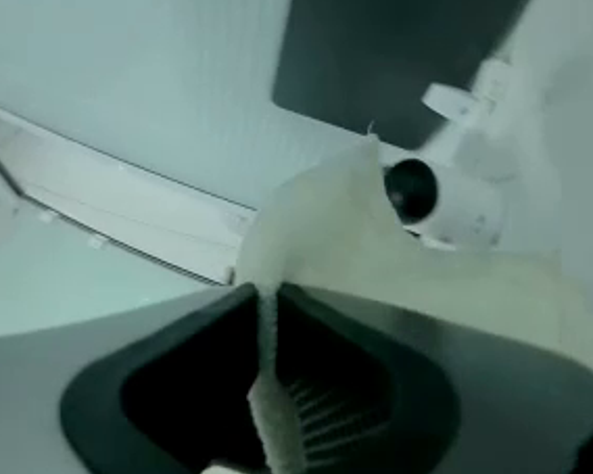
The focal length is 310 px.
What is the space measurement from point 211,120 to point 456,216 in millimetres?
448

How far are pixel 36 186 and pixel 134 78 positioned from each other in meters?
1.861

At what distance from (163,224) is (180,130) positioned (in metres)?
1.520

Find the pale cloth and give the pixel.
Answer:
(322, 224)

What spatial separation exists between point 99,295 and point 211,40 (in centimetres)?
155.6

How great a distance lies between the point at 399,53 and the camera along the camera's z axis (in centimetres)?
31.3

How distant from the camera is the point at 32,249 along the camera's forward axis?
1489 millimetres

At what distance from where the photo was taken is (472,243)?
29.6cm

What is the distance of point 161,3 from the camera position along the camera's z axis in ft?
1.119

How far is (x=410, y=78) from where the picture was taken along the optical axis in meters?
0.341

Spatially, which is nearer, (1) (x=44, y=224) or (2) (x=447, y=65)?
(2) (x=447, y=65)

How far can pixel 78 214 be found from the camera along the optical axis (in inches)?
67.03

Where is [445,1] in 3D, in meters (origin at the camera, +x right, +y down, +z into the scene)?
(0.162, -0.227, 0.247)

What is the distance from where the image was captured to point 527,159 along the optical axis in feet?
0.827

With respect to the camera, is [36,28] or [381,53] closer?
[381,53]

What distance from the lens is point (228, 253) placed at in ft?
6.599

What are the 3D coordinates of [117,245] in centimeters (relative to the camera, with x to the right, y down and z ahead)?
(-96.5, 8.9, 161.7)

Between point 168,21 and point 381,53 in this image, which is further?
point 168,21
